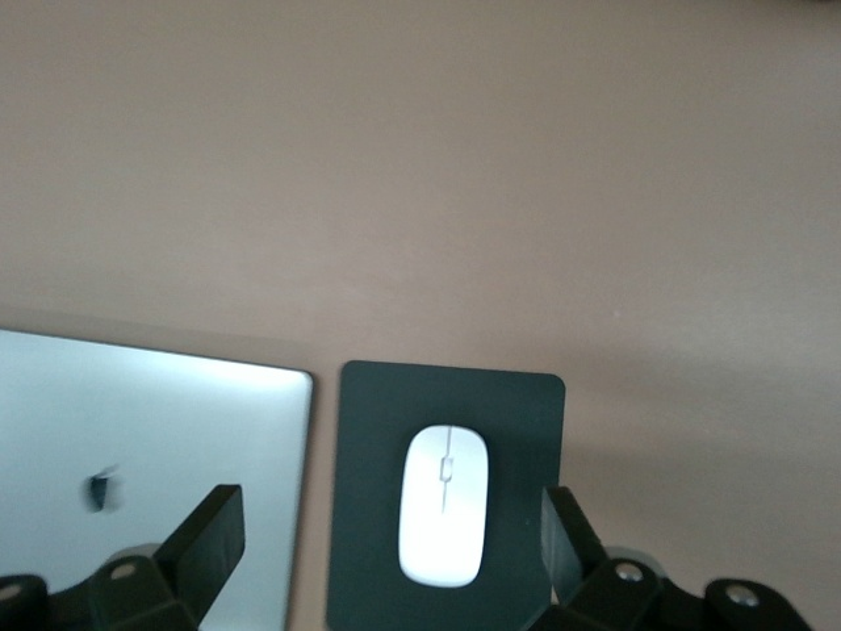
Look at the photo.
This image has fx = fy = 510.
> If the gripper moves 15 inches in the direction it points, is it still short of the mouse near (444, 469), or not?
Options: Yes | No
No
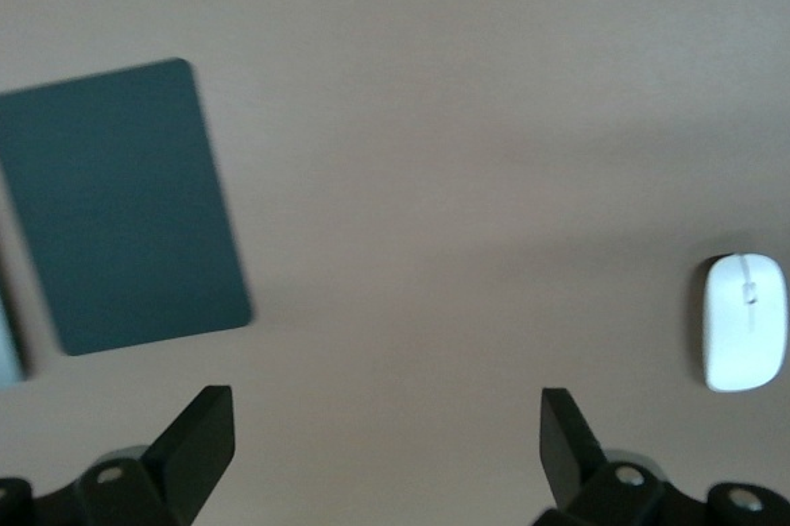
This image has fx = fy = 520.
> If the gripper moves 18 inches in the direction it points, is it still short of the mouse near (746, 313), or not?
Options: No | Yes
No
